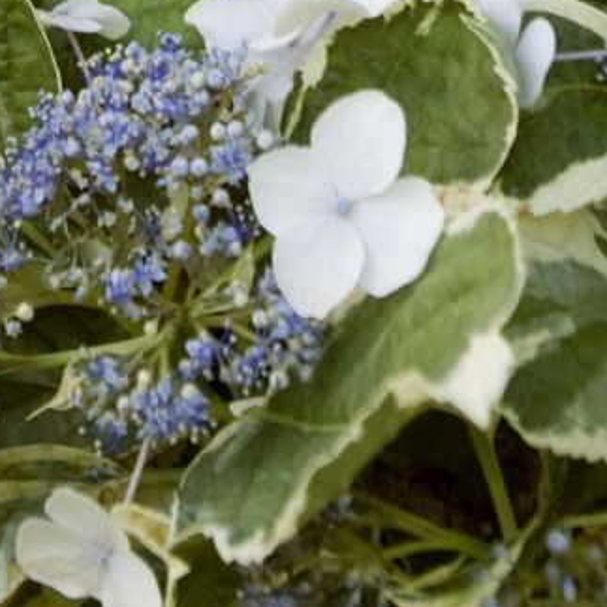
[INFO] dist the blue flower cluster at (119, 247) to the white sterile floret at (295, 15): 0.052 m
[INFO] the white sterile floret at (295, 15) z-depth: 0.486 m
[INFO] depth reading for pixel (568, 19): 0.499 m
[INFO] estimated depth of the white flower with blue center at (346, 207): 0.470 m
